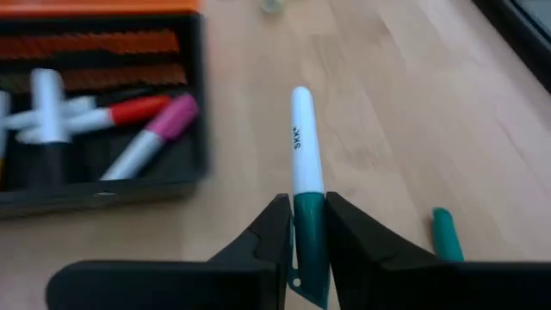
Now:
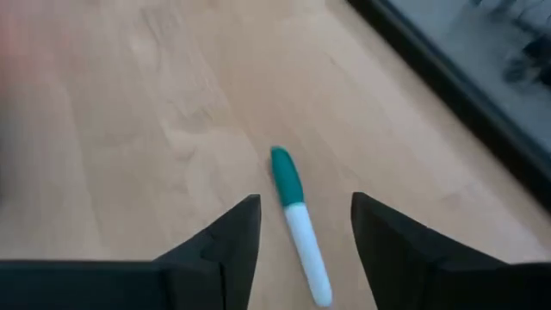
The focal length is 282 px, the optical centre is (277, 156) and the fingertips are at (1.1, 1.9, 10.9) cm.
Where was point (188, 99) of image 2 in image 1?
[352, 135]
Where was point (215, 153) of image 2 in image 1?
[375, 194]
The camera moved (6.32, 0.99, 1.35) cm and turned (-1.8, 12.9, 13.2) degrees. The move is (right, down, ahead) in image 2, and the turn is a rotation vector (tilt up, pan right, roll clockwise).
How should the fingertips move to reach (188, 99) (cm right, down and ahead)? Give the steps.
Match in image 1: (352, 135)
Lens distortion: small
Without the rotation = (352, 135) rotated by (1.8, -12.9, -13.2) degrees = (280, 118)
Shift in x = 280 - 188 = 92 px
Pixels from centre = 280 - 277 = 3 px
Depth = (focal length * move right - pixels from centre * move ahead) / shift = (282 * 6.32 - 3 * 1.35) / 92 = (1782.24 - 4.05) / 92 = 1778.19 / 92 = 19.3 cm
Right of the camera = (x - centre x) * depth / focal length = (188 - 277) * 19.3 / 282 = -6.1 cm
Down from the camera = (y - centre y) * depth / focal length = (99 - 156) * 19.3 / 282 = -3.9 cm
From the fingertips = (right, down, depth) - fingertips = (-6.1, -3.9, 19.3) - (1.1, 1.9, 10.9) = (-7.2, -5.8, 8.4) cm
Would closing now pinch that exact spot? no
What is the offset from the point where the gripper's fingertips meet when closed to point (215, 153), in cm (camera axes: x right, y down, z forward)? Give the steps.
Match in image 1: (375, 194)
Lens distortion: small
Without the rotation = (375, 194) rotated by (1.8, -12.9, -13.2) degrees = (313, 168)
Shift in x = 313 - 215 = 98 px
Pixels from centre = 313 - 277 = 36 px
Depth = (focal length * move right - pixels from centre * move ahead) / shift = (282 * 6.32 - 36 * 1.35) / 98 = (1782.24 - 48.6) / 98 = 1733.64 / 98 = 17.7 cm
Right of the camera = (x - centre x) * depth / focal length = (215 - 277) * 17.7 / 282 = -3.9 cm
Down from the camera = (y - centre y) * depth / focal length = (153 - 156) * 17.7 / 282 = -0.2 cm
From the fingertips = (right, down, depth) - fingertips = (-3.9, -0.2, 17.7) - (1.1, 1.9, 10.9) = (-5.0, -2.1, 6.8) cm
Would closing now pinch that exact spot? no
